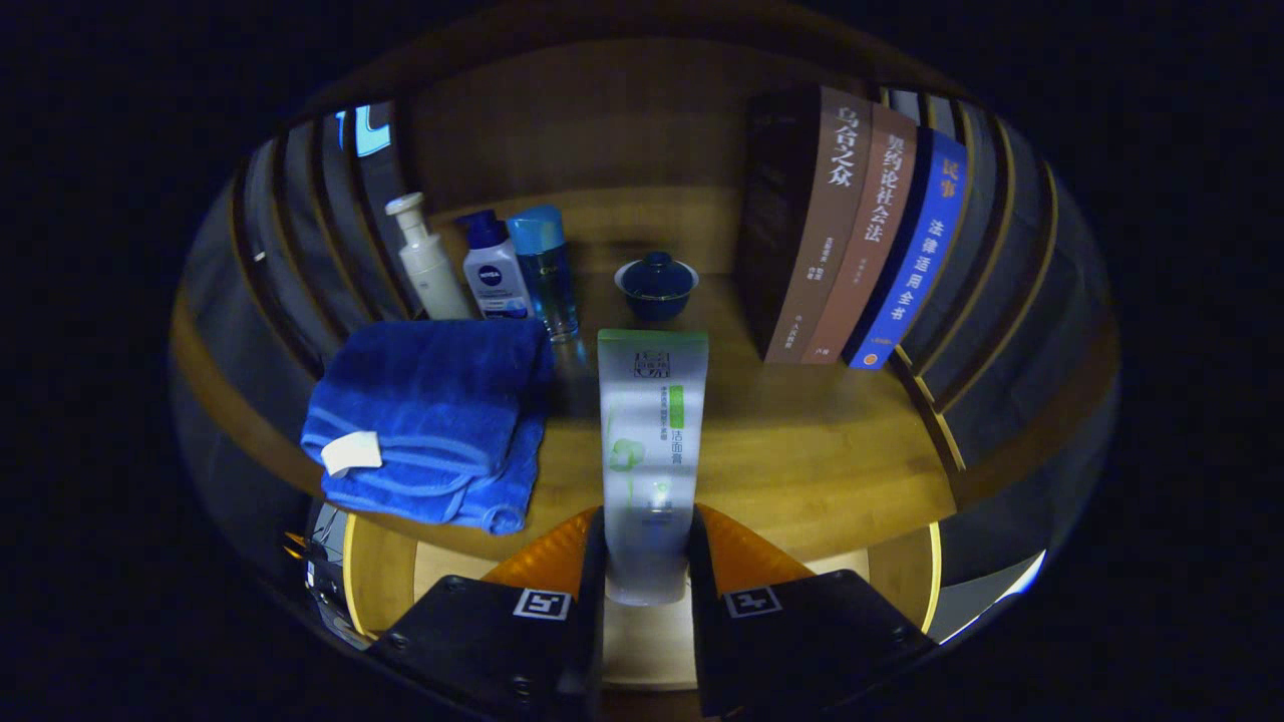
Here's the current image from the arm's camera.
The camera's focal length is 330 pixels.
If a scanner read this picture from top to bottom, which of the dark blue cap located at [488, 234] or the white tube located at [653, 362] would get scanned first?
the dark blue cap

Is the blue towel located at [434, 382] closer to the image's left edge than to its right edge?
yes

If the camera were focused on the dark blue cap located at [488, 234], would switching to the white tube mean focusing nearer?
yes

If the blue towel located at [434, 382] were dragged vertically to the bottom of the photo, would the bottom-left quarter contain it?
yes

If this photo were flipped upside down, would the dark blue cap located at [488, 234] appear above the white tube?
no

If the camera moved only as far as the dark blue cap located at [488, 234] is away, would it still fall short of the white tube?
no

